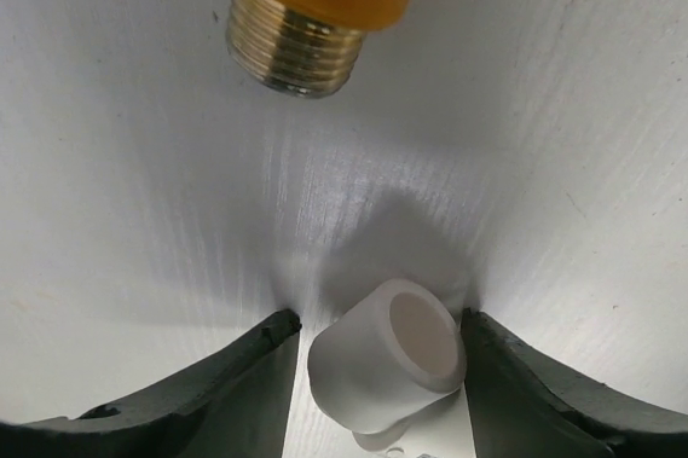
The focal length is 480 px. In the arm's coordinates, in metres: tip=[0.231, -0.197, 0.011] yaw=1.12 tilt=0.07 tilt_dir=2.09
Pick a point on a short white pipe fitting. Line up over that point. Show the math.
Short white pipe fitting: pixel (387, 355)
Spot straight below the gripper: (378, 320)
Error right in the image ~ 0.001 m
Error up in the image ~ 0.026 m, after correcting for the viewing angle (in raw pixels, the point is below the landing spot)
Image right, in the arm's axes = (cos(yaw), sin(yaw)) = (cos(1.12), sin(1.12)) = (0.436, 0.900)
Image up, in the arm's axes = (-sin(yaw), cos(yaw)) = (-0.900, 0.436)
Move = error right * image right + error up * image up = 0.001 * (0.436, 0.900) + 0.026 * (-0.900, 0.436) = (-0.023, 0.012) m
Target = tip + move = (0.231, -0.197) + (-0.023, 0.012) = (0.208, -0.185) m
Length of the move = sqrt((-0.023)**2 + 0.012**2) = 0.026 m
Lined up before the move (within 0.02 m)? 0.026 >= 0.02, so no
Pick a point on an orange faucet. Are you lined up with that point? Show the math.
Orange faucet: pixel (302, 30)
Spot straight below the gripper: (378, 320)
Error right in the image ~ -0.011 m
Error up in the image ~ 0.096 m
Image right, in the arm's axes = (cos(yaw), sin(yaw)) = (cos(1.12), sin(1.12)) = (0.436, 0.900)
Image up, in the arm's axes = (-sin(yaw), cos(yaw)) = (-0.900, 0.436)
Move = error right * image right + error up * image up = -0.011 * (0.436, 0.900) + 0.096 * (-0.900, 0.436) = (-0.091, 0.032) m
Target = tip + move = (0.231, -0.197) + (-0.091, 0.032) = (0.140, -0.165) m
Length of the move = sqrt((-0.091)**2 + 0.032**2) = 0.096 m
Lined up (within 0.02 m)? 0.096 >= 0.02, so no
